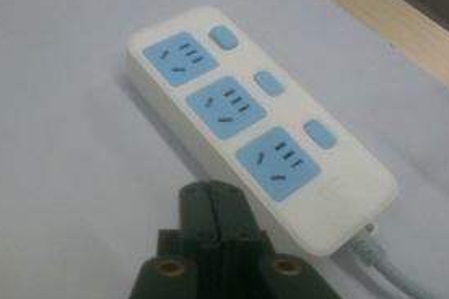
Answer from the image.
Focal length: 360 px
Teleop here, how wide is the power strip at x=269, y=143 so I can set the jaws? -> ~7.6 cm.
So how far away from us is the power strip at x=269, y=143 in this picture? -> ~18.7 cm.
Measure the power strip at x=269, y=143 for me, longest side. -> ~16.3 cm.
